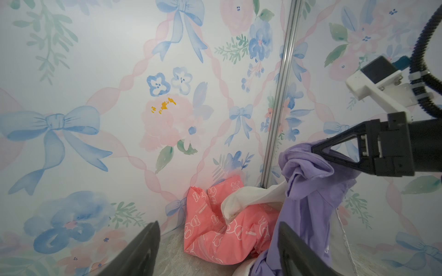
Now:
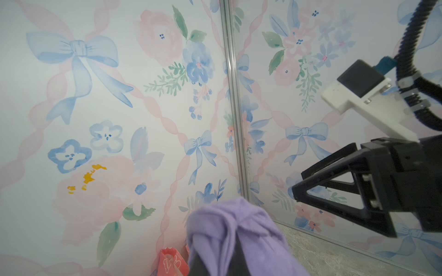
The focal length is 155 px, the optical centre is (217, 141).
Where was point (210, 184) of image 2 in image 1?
[240, 152]
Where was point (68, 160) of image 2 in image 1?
[156, 88]
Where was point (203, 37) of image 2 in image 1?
[270, 17]
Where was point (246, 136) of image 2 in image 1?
[282, 121]
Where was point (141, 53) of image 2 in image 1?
[220, 19]
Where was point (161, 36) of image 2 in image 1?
[238, 8]
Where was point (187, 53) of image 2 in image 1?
[253, 29]
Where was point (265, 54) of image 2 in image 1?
[325, 45]
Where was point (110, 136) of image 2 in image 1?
[183, 80]
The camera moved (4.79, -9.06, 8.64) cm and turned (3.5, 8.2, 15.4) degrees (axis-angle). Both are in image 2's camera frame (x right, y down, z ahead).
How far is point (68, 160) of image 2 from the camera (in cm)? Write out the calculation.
In image 1: (156, 88)
Lens distortion: small
With the camera's turn undone = (156, 88) rotated by (-3.5, -8.2, -15.4) degrees = (118, 117)
Disparity in x = 118 − 68 = 50 px
Pixels from centre = 118 − 217 = -99 px
Depth = (focal length × move right − pixels from centre × move ahead) / disparity = (155 × 4.79 − (-99) × 8.64) / 50 = (742.45 − (-855.36)) / 50 = 1597.81 / 50 = 32.0 cm
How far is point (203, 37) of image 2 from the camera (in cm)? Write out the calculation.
In image 1: (270, 17)
Lens distortion: small, but non-square pixels can throw off triangulation
Depth by eye ≈ 57.6 cm
